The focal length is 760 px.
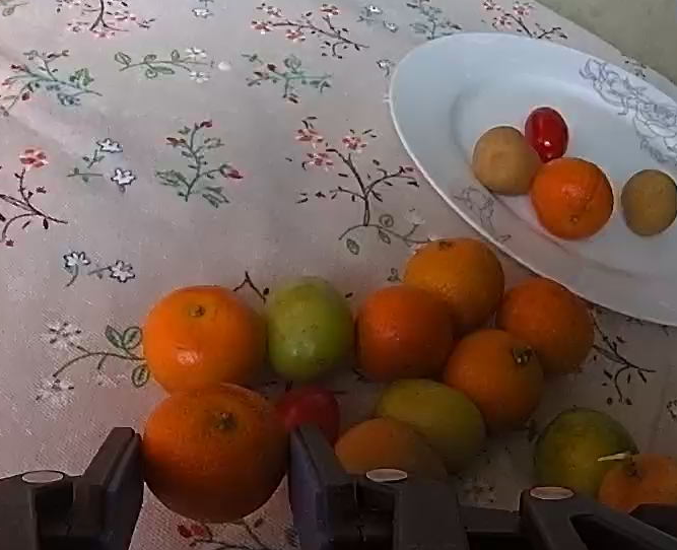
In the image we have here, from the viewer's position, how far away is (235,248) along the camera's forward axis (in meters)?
0.26

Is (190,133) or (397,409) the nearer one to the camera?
(397,409)

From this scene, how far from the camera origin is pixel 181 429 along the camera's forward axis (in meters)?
0.14

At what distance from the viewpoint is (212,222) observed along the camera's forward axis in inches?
10.27

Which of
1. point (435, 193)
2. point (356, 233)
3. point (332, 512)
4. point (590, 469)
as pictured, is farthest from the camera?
point (435, 193)

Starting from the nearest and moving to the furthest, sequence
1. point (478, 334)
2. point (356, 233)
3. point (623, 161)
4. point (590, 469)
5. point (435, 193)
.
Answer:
point (590, 469)
point (478, 334)
point (356, 233)
point (435, 193)
point (623, 161)

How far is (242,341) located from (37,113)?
0.15 meters

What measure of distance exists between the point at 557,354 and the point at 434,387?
0.05m

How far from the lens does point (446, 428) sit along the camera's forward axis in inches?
7.87

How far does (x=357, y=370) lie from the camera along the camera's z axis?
22.2 cm

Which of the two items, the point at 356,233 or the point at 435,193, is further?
the point at 435,193

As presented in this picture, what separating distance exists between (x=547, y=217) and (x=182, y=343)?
0.16 meters

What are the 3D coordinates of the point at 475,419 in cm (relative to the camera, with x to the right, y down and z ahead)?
(3.8, 4.0, 20.5)

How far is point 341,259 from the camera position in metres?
0.27

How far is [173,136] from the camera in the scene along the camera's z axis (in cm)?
29.2

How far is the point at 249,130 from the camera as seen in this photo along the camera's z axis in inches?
12.09

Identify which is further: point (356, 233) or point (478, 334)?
point (356, 233)

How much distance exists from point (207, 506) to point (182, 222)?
5.43 inches

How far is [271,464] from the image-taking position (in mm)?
142

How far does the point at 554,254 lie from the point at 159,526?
0.18 m

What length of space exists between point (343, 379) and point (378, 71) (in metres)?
0.20

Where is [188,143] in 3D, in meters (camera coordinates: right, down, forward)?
(-0.059, -0.052, 0.291)

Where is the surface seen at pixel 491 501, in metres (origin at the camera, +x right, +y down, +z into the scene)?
(0.045, 0.064, 0.206)
